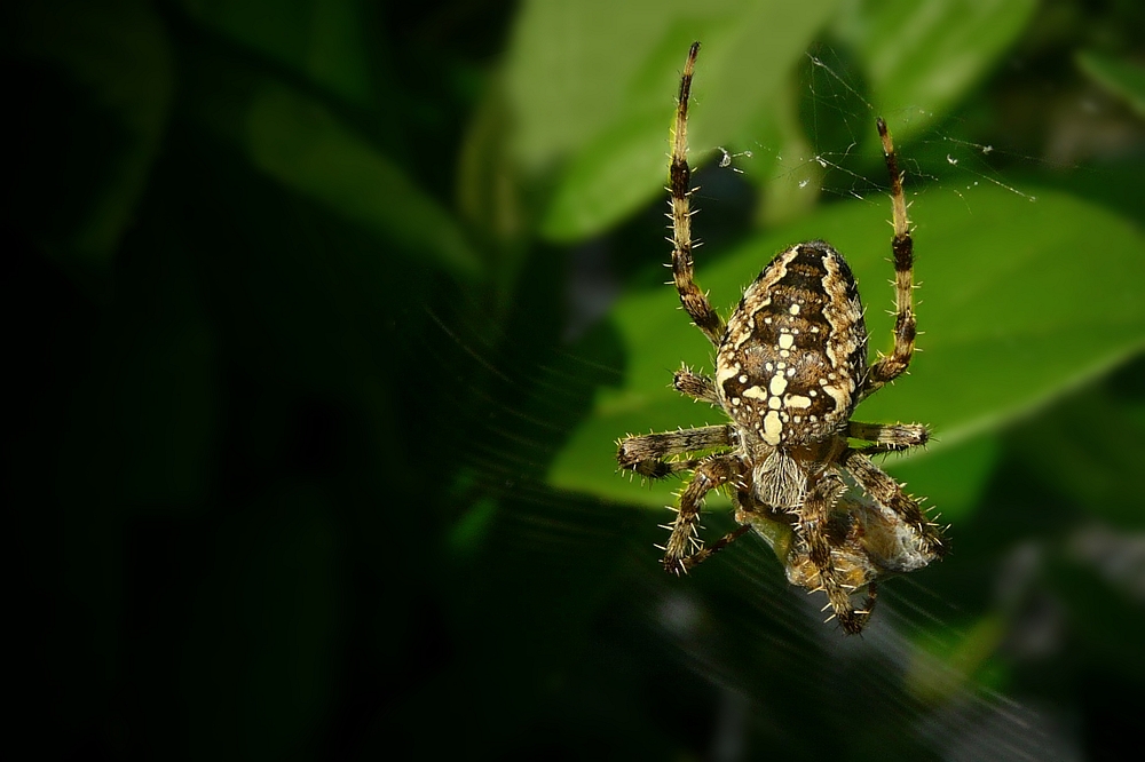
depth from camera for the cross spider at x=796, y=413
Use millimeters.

Roughly 76 mm.

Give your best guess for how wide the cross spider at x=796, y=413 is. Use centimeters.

Roughly 1.6 cm.

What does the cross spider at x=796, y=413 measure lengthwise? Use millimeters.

Roughly 33 mm.

